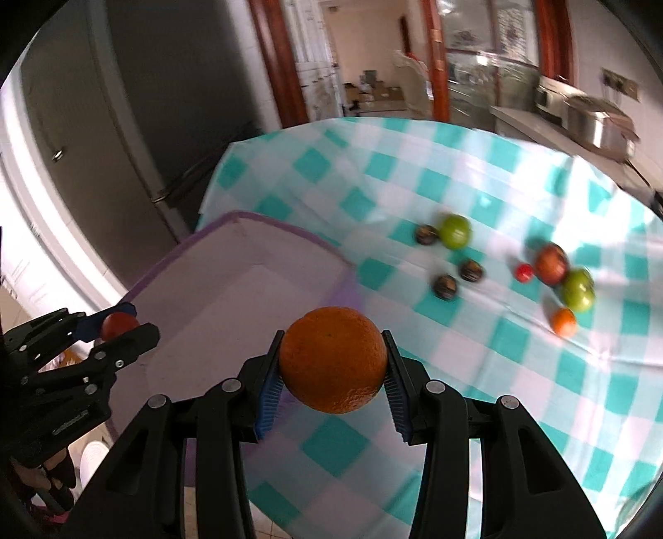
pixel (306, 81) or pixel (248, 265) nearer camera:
pixel (248, 265)
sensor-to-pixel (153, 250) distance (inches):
26.5
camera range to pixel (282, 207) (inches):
16.8
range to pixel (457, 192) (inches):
16.2
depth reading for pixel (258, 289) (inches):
15.7
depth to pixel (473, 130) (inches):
14.4
